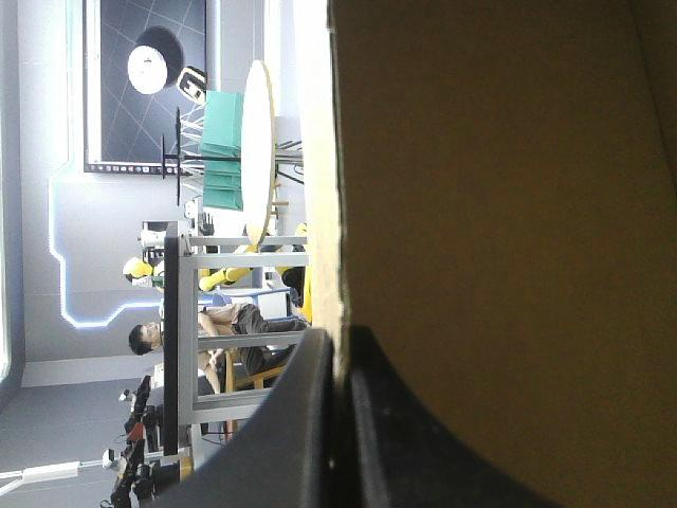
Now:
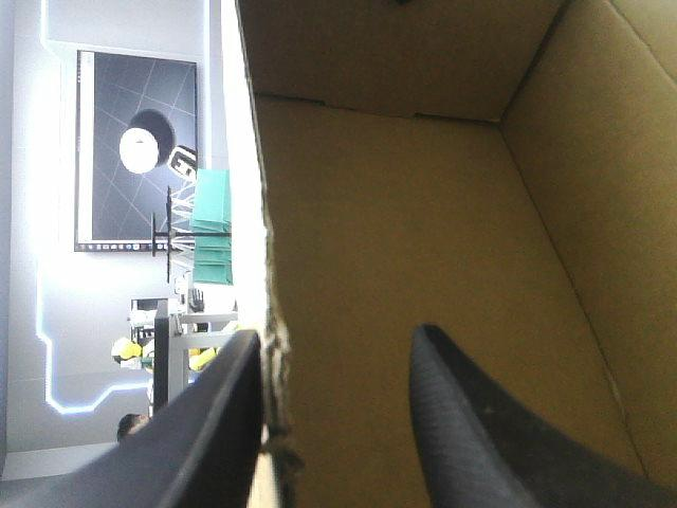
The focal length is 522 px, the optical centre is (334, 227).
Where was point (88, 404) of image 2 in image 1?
[102, 319]
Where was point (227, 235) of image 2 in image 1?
[237, 161]
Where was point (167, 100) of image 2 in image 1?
[176, 16]
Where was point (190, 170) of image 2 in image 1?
[200, 93]
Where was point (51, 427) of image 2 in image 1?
[67, 339]
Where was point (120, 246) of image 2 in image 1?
[129, 168]
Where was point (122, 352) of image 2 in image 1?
[133, 271]
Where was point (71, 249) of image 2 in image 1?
[81, 169]
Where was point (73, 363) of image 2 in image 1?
[86, 281]
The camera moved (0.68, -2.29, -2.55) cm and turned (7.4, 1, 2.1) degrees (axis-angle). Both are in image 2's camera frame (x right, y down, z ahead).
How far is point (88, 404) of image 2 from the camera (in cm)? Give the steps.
Same point in image 1: (102, 319)
Lens distortion: small
Corrected for the turn = (102, 319) rotated by (-7.4, -1, -2.1) degrees = (88, 401)
Disparity in y = 401 - 404 = -3 px, too small to triangulate
Depth by eye ≈ 501.4 cm
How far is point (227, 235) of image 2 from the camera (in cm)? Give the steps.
Same point in image 1: (237, 161)
Lens distortion: small
Corrected for the turn = (237, 161) rotated by (-7.4, -1, -2.1) degrees = (227, 232)
Disparity in y = 232 - 235 = -3 px, too small to triangulate
Depth by eye ≈ 340.9 cm
